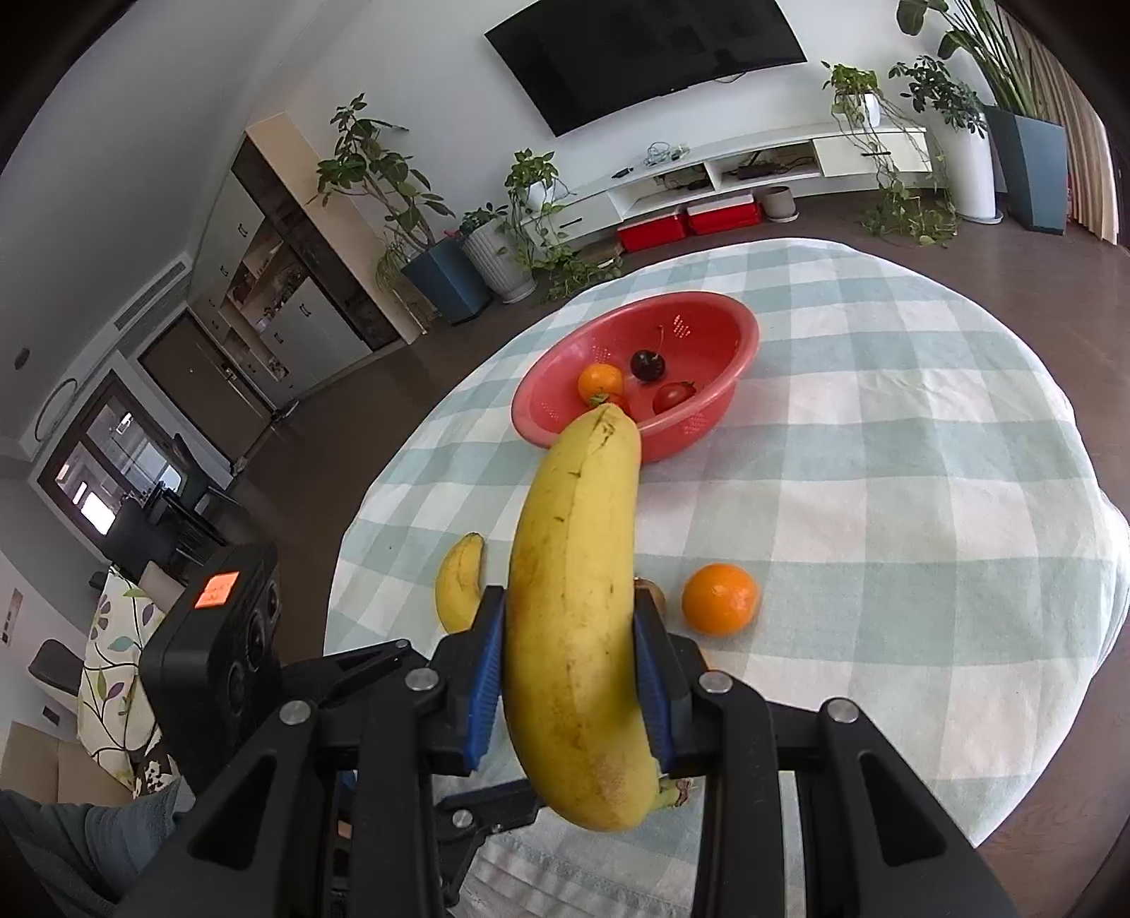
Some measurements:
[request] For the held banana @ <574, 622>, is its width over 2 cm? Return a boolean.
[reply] true
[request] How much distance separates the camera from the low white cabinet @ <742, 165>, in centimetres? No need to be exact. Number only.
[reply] 149
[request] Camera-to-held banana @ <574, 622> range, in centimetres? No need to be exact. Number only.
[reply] 10
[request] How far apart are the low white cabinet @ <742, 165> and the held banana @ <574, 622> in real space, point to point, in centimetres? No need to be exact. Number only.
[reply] 226
